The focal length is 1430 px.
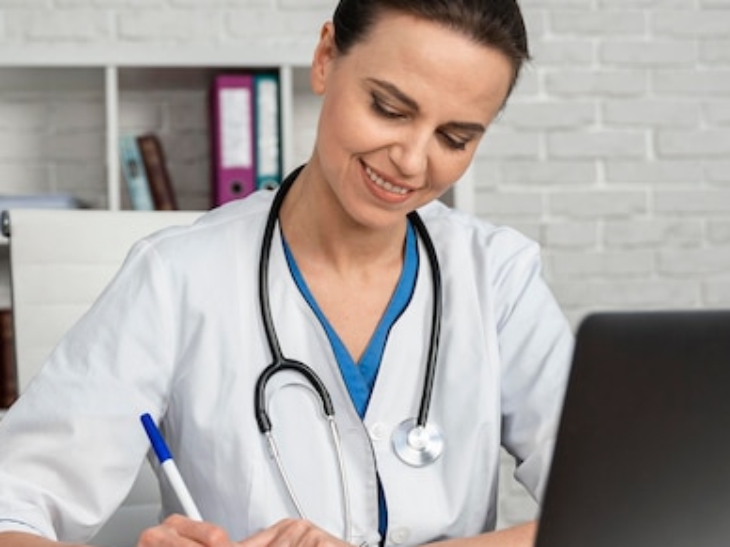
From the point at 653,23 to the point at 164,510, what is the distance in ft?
8.05

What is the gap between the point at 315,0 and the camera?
3.60 metres

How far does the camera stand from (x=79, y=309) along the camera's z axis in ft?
6.20

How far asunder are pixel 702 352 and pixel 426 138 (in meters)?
0.76

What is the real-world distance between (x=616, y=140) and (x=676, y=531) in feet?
9.92

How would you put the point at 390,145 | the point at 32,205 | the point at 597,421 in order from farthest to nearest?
the point at 32,205 > the point at 390,145 > the point at 597,421

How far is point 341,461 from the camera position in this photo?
4.76ft

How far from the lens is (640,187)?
12.2 feet

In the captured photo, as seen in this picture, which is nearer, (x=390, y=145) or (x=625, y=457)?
(x=625, y=457)

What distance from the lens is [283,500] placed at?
1.48m

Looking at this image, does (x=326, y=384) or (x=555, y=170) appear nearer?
(x=326, y=384)

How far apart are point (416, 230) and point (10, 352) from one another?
1.84 m

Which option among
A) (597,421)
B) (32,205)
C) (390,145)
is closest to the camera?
(597,421)

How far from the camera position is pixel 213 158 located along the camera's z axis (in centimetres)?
328

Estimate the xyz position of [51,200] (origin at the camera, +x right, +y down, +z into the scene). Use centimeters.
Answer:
(-71, -17, 324)

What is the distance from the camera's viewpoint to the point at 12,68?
3.28 m

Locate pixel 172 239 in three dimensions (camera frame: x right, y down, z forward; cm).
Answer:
(-21, -4, 154)

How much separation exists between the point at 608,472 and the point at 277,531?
504mm

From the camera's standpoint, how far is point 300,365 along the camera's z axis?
1.47m

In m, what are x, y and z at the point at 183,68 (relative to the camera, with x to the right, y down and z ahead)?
(-0.42, -0.47, 3.33)

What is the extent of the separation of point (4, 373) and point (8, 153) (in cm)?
59

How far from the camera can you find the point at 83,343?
1451 millimetres

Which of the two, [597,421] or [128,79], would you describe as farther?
[128,79]
